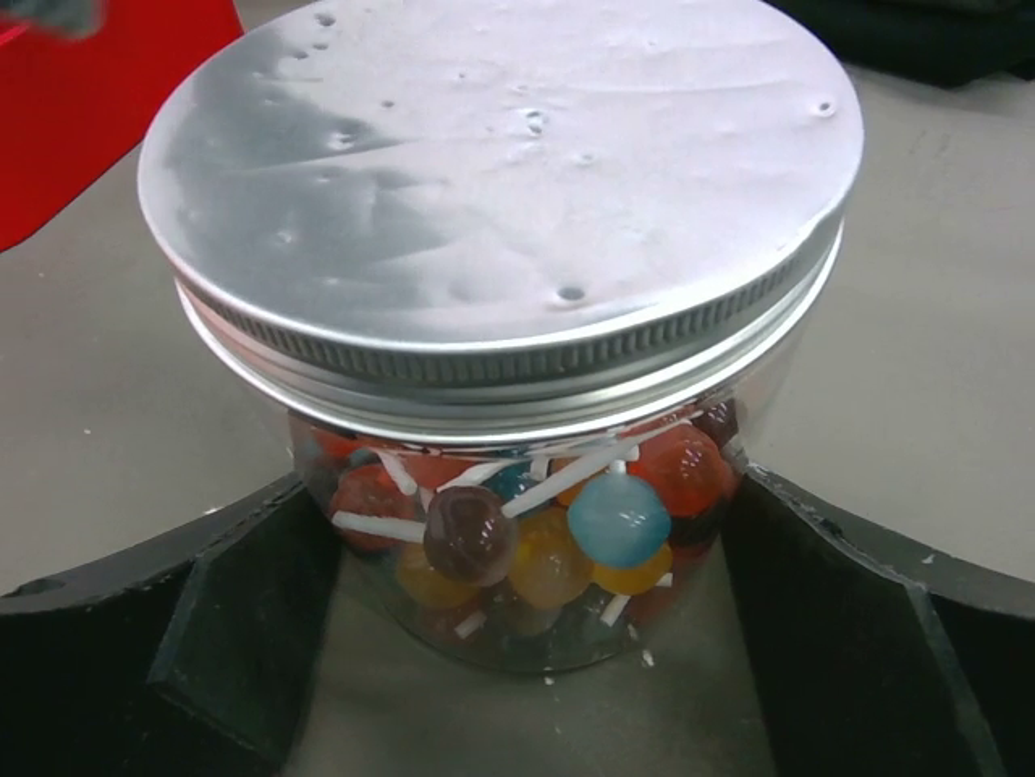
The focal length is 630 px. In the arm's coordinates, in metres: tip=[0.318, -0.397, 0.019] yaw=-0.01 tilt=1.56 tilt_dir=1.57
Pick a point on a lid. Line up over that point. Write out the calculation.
Lid: pixel (443, 219)
Going straight down, the gripper lands at: (529, 470)
Gap right in the image ≈ -0.002 m
Gap up in the image ≈ -0.025 m (as if seen from straight overhead; perspective puts the point's pixel above the landing spot)
Image right, in the arm's axes = (cos(yaw), sin(yaw)) = (cos(-0.01), sin(-0.01)) = (1.000, -0.010)
Image up, in the arm's axes = (-sin(yaw), cos(yaw)) = (0.010, 1.000)
Move = gap right × image right + gap up × image up = -0.002 × (1.000, -0.010) + (-0.025) × (0.010, 1.000) = (-0.002, -0.025) m
New position = tip + move = (0.318, -0.397) + (-0.002, -0.025) = (0.316, -0.422) m
Length of the move = √((-0.002)² + (-0.025)²) = 0.025 m
Lined up to begin with (within 0.02 m)? 0.025 ≥ 0.02, so no
